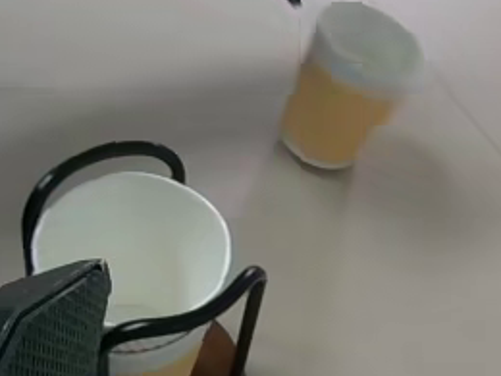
Input: Right or left: which direction should I push the paper cup to widen its gap from the photo's centre line?
Output: right
Input: Nudging the paper cup so it sits nearer the image's vertical centre line means moving it which way, right or left?
Output: left
